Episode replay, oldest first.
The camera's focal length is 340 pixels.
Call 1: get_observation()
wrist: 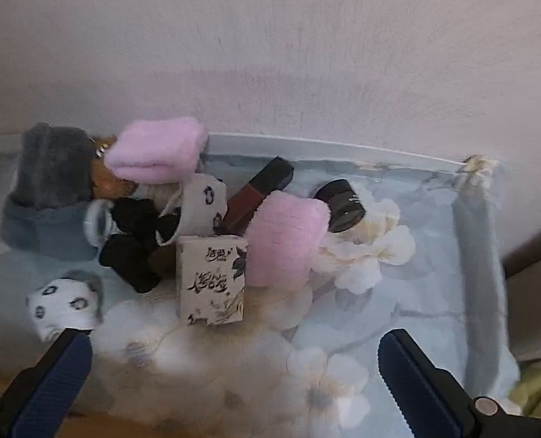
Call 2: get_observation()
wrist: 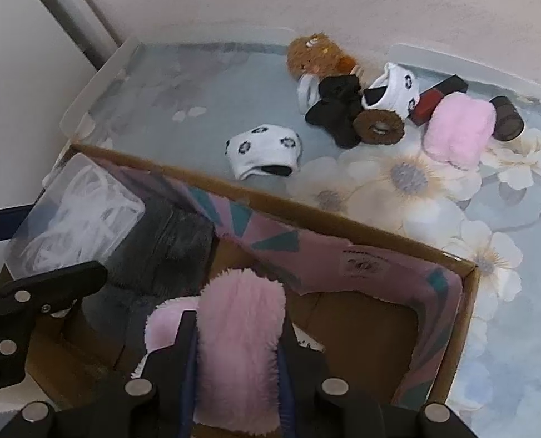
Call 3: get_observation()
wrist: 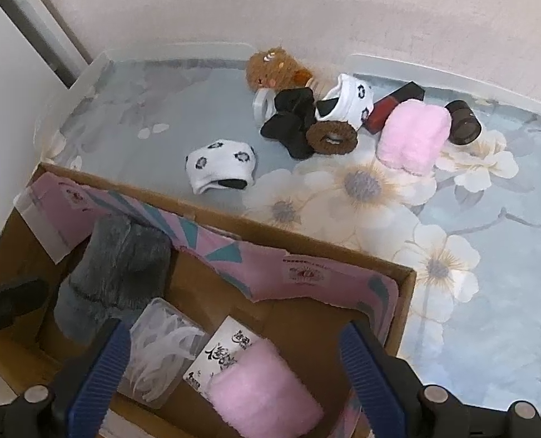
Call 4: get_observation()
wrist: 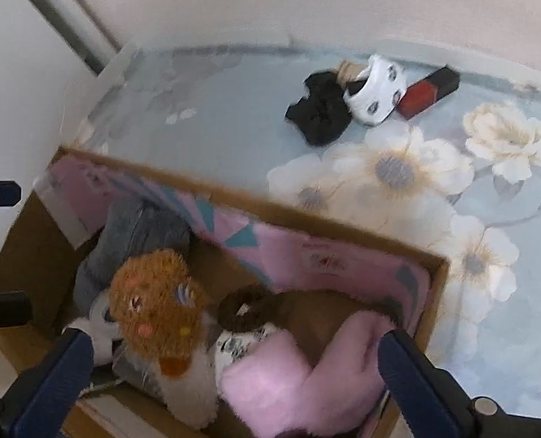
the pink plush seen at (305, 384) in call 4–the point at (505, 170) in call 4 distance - 243 millimeters
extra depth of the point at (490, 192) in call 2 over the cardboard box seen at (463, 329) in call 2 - 124 millimeters
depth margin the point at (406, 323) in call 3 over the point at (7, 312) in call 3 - 121 millimeters
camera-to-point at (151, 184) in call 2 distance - 235 millimeters
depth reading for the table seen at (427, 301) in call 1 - 267 millimeters
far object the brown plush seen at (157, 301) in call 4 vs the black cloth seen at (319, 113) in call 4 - the black cloth
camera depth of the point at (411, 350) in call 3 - 233 millimeters
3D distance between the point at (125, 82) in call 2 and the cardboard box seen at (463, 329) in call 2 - 499 millimeters
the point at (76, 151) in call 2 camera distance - 254 millimeters
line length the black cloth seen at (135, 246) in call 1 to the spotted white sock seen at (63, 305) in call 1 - 76 millimeters
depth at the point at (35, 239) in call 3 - 257 millimeters
